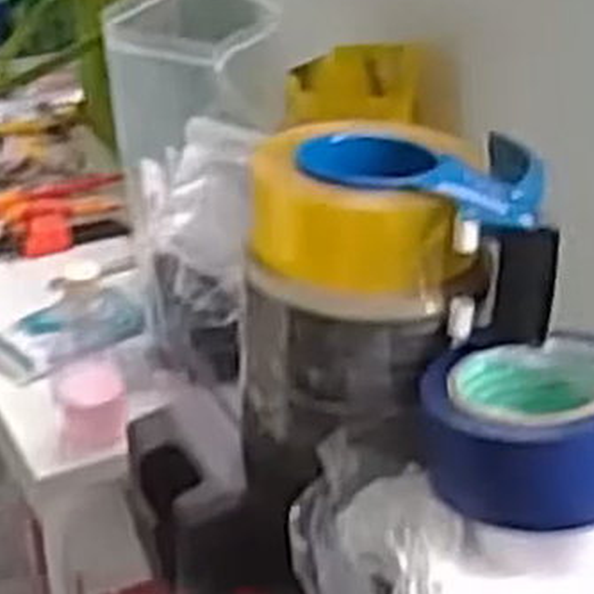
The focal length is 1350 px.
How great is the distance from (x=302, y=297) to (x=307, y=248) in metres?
0.029

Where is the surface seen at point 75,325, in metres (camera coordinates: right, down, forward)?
(-0.210, 0.027, 1.295)

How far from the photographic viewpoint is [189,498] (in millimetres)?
727

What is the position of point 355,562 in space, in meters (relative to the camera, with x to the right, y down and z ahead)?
(0.029, 0.132, 0.674)

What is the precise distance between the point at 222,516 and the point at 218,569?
3.1cm

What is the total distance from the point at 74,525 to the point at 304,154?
62.9 centimetres

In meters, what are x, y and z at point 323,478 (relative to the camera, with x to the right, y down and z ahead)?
(0.014, 0.092, 0.691)

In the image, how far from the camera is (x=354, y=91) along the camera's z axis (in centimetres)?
131.7

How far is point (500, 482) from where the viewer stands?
1.978 feet

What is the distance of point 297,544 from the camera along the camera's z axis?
0.657 meters

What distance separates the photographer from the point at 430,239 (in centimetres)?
65.7

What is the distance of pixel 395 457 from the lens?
701mm

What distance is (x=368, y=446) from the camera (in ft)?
2.297

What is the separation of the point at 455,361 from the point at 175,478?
7.02 inches

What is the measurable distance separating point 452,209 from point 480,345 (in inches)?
2.81

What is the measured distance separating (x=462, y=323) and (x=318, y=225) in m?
0.090

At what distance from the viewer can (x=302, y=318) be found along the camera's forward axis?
2.243 ft

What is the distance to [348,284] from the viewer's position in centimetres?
68.1
